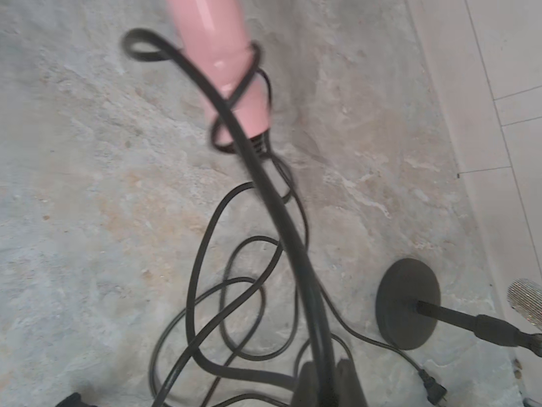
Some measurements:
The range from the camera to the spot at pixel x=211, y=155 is 14 in.
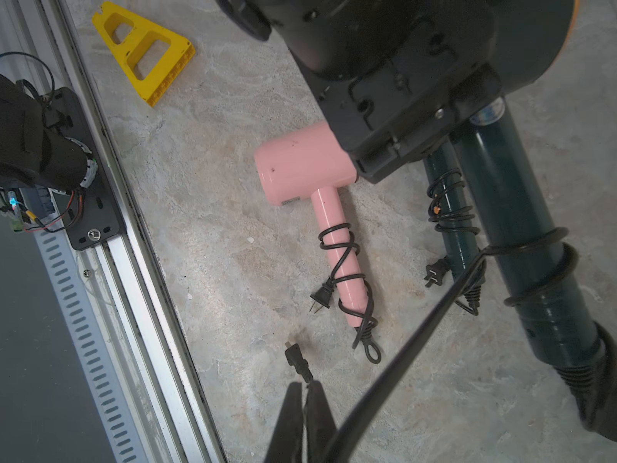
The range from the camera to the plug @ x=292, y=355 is 13 in.
